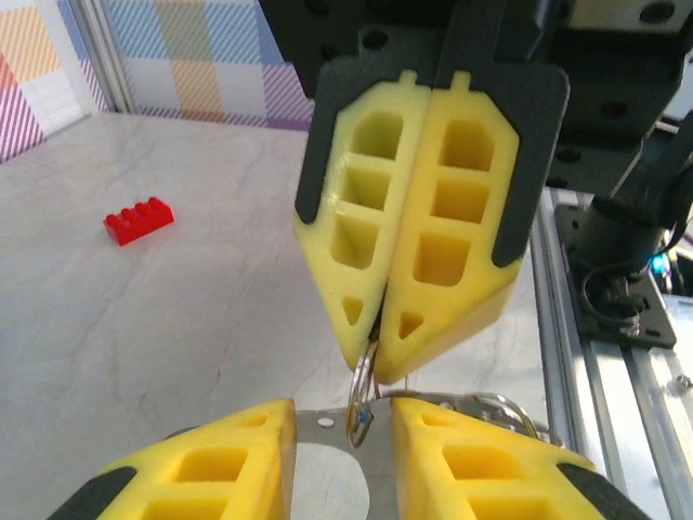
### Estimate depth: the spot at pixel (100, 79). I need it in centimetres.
Roughly 76.0cm from the viewpoint.

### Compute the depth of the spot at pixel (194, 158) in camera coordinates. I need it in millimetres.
It's 599mm away.

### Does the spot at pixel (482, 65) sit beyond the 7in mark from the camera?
No

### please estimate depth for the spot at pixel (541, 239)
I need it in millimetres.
The camera is 445mm from the spot at pixel (541, 239).

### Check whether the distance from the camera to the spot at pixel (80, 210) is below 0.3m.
No

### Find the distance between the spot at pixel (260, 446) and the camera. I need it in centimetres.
I'd say 6.9cm.

